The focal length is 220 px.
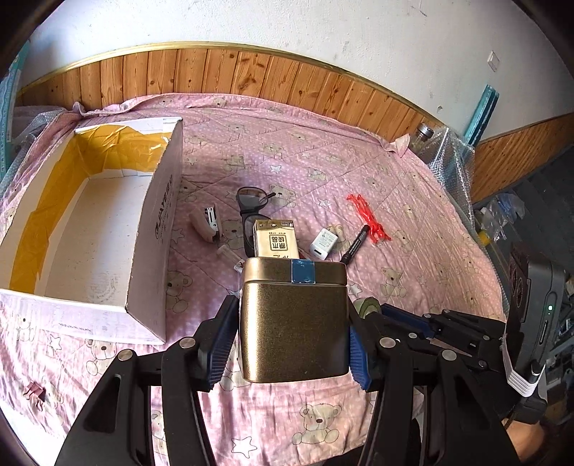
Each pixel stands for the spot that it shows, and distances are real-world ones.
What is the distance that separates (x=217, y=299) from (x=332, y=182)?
1.187ft

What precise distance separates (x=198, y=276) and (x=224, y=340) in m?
0.207

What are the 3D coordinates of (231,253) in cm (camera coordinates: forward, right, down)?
(30.2, -7.8, 1.4)

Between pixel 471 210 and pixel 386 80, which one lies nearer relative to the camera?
pixel 386 80

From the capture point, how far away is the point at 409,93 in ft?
1.960

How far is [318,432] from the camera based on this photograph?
0.609 ft

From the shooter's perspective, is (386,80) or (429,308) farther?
(386,80)

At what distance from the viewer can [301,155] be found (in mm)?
526

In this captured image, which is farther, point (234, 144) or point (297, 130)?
point (297, 130)

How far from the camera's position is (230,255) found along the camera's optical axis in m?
0.300

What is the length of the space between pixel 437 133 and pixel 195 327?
107.1 centimetres

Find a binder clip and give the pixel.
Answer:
(34, 393)

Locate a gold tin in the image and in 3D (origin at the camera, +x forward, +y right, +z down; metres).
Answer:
(294, 323), at (0.084, 0.003, 0.032)

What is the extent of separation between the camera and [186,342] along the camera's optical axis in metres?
0.076

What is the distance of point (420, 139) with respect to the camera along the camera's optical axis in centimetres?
68.4

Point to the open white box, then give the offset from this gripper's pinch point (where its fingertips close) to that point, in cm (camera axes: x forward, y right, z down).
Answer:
(154, 222), offset (7.2, -13.9, -5.6)

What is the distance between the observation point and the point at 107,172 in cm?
30.7

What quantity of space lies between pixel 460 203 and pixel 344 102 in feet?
2.048

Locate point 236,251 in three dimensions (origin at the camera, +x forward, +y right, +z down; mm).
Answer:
(312, -73, 12)

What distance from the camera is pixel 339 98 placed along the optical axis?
0.614 metres
